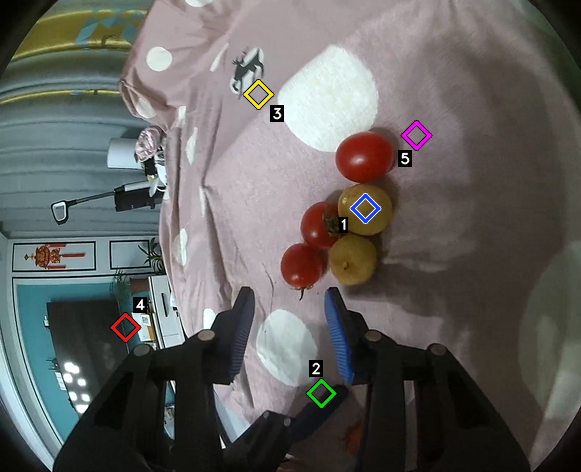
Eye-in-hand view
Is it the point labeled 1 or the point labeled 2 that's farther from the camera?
the point labeled 2
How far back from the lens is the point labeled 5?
3.5 inches
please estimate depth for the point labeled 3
7.5 inches
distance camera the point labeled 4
61.9 inches
